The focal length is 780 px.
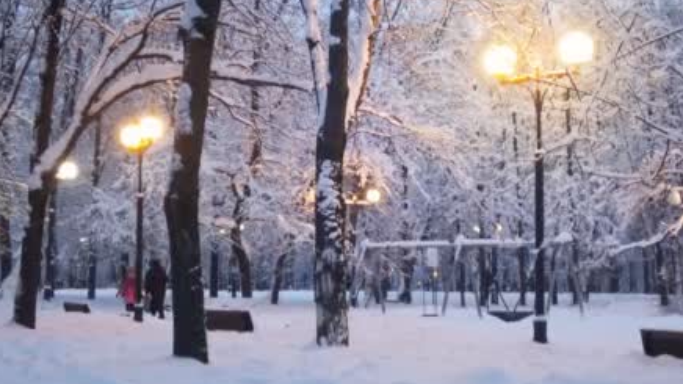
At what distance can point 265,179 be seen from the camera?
29.5 meters

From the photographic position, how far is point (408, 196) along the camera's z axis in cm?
3362

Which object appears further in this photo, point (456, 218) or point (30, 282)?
point (456, 218)

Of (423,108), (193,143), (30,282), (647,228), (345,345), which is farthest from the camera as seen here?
(647,228)

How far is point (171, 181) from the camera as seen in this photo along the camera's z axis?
9.18 metres

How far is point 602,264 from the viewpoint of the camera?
1263 inches

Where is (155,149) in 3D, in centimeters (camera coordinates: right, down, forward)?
(-698, -159, 2952)

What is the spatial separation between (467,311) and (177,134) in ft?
62.1

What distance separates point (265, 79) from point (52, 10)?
4665 mm

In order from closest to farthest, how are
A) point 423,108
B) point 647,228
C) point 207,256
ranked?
point 423,108, point 647,228, point 207,256

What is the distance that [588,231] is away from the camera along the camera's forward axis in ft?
110

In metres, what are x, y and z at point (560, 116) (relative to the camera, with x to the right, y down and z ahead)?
(8.72, -3.00, 30.75)

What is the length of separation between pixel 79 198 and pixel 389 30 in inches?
1185

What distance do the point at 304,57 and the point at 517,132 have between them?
1950cm

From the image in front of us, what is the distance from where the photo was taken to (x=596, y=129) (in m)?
26.9

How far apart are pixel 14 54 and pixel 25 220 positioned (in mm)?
8016

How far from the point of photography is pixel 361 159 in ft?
62.9

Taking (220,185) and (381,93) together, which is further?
(220,185)

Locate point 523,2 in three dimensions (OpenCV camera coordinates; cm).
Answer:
(248, -257, 1046)

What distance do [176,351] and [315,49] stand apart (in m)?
4.97

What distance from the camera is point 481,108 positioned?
88.4 feet

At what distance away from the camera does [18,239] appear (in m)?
41.4

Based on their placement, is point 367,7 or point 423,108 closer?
point 367,7
